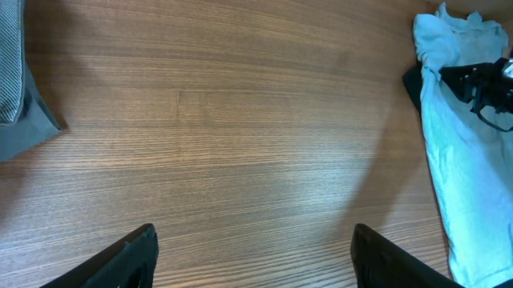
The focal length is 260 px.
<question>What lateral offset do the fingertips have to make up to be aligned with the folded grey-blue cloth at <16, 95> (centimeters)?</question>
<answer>left 22.0 centimeters</answer>
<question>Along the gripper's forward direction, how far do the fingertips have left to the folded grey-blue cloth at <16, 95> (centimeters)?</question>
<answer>approximately 16.0 centimeters</answer>
